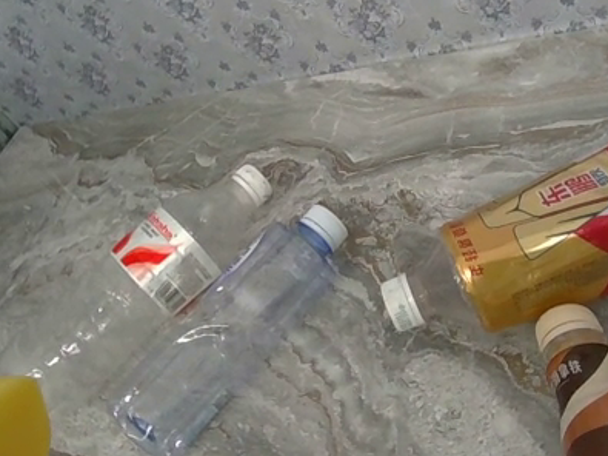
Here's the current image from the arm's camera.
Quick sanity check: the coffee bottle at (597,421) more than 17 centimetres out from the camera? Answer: yes
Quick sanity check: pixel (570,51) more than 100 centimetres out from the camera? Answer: no
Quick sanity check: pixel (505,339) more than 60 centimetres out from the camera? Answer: no
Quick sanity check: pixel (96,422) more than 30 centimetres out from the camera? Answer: yes
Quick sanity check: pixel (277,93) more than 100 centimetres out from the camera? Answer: no
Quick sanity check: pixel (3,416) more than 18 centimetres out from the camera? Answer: no
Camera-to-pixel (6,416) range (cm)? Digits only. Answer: 9.0
